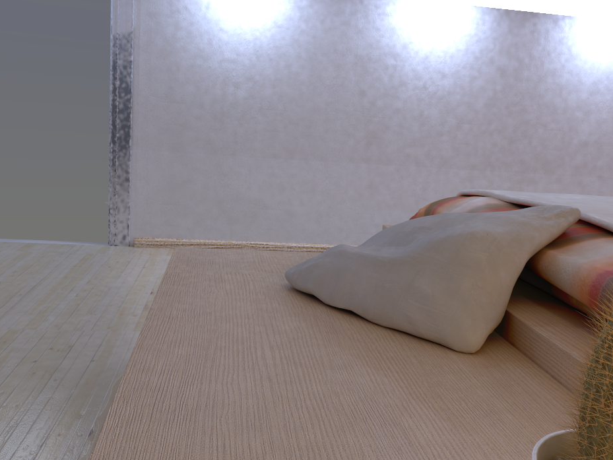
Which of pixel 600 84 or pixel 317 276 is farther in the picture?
pixel 600 84

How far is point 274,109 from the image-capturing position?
2.90m

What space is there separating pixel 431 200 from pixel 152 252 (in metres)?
1.46

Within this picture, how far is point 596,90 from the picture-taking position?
122 inches

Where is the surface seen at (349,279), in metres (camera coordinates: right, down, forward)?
(0.08, 0.10, 1.15)

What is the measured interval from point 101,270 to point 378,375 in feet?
6.14

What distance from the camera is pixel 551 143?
3129 mm

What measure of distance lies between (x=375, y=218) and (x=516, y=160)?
0.83 metres

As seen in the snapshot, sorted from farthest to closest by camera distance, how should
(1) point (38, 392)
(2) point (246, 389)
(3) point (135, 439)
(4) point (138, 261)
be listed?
1. (4) point (138, 261)
2. (1) point (38, 392)
3. (2) point (246, 389)
4. (3) point (135, 439)

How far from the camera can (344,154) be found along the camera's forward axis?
2990 mm

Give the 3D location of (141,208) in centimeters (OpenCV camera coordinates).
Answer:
(-82, -11, 291)

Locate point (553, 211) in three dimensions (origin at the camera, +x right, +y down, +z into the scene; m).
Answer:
(0.49, -0.04, 1.16)

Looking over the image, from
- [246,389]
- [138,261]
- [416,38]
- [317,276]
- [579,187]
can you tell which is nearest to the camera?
[246,389]

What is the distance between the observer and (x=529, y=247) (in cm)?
106

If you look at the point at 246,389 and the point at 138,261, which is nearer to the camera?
the point at 246,389

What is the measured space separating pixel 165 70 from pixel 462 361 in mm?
2293

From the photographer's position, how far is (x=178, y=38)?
110 inches

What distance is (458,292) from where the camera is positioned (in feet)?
3.31

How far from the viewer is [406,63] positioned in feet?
9.67

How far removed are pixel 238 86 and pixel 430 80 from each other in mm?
978

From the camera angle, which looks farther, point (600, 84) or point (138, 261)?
point (600, 84)

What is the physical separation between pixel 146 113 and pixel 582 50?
227cm

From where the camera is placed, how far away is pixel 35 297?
6.77ft
